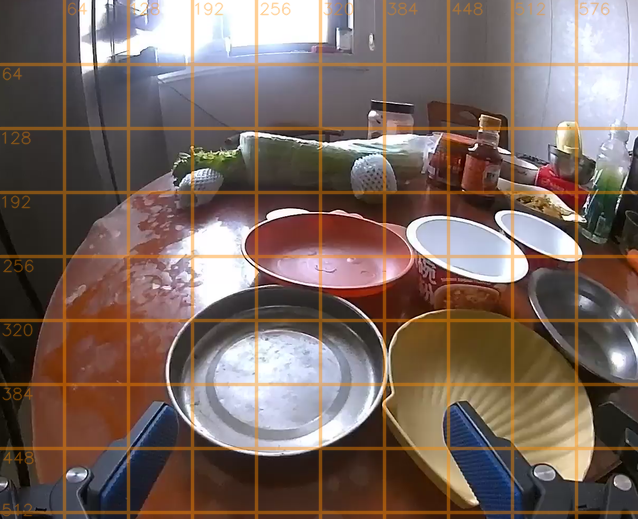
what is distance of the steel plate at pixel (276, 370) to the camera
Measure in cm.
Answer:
approx. 20.1 cm
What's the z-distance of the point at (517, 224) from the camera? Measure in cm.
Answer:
approx. 33.4 cm
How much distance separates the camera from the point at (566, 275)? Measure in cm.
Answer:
approx. 24.4 cm
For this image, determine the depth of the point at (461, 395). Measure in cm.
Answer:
approx. 17.9 cm
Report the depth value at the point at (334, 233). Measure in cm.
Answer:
approx. 35.1 cm
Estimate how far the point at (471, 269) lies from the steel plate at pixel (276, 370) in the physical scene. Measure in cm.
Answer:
approx. 21.6 cm
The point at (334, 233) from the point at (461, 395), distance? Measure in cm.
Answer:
approx. 21.9 cm
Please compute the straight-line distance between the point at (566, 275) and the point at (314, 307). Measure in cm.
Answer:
approx. 24.3 cm
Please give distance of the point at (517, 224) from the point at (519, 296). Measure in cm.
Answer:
approx. 10.3 cm
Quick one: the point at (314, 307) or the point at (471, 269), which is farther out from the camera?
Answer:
the point at (471, 269)
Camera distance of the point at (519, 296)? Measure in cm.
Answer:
approx. 28.1 cm
